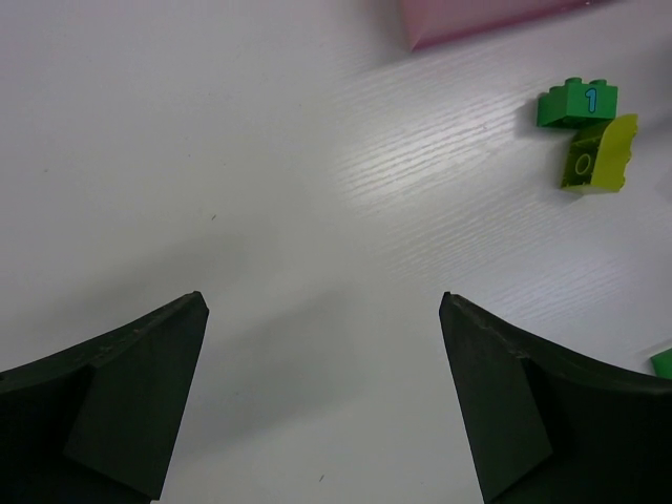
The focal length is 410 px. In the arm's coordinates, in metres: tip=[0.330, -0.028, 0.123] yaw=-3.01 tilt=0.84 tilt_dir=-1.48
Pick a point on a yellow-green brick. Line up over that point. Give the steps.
Yellow-green brick: pixel (596, 155)
Going straight down, the gripper lands at: (319, 276)
Offset right in the picture ≈ 0.167 m
Offset up in the picture ≈ 0.073 m
Picture right, in the arm's axes = (cos(yaw), sin(yaw)) = (cos(-3.01), sin(-3.01)) = (-0.991, -0.131)
Picture up, in the arm's axes = (-sin(yaw), cos(yaw)) = (0.131, -0.991)
Move = offset right × picture right + offset up × picture up = 0.167 × (-0.991, -0.131) + 0.073 × (0.131, -0.991) = (-0.156, -0.094) m
Goal = tip + move = (0.330, -0.028) + (-0.156, -0.094) = (0.174, -0.122) m
Length of the move = √((-0.156)² + (-0.094)²) = 0.182 m
Lined up before the move (within 0.02 m)? 0.182 ≥ 0.02, so no
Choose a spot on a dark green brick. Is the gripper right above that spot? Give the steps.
Dark green brick: pixel (575, 103)
Going straight down, the gripper lands at: (319, 276)
Offset right in the picture ≈ 0.151 m
Offset up in the picture ≈ 0.102 m
Picture right, in the arm's axes = (cos(yaw), sin(yaw)) = (cos(-3.01), sin(-3.01)) = (-0.991, -0.131)
Picture up, in the arm's axes = (-sin(yaw), cos(yaw)) = (0.131, -0.991)
Move = offset right × picture right + offset up × picture up = 0.151 × (-0.991, -0.131) + 0.102 × (0.131, -0.991) = (-0.136, -0.121) m
Goal = tip + move = (0.330, -0.028) + (-0.136, -0.121) = (0.194, -0.149) m
Length of the move = √((-0.136)² + (-0.121)²) = 0.182 m
Lined up (within 0.02 m)? 0.182 ≥ 0.02, so no
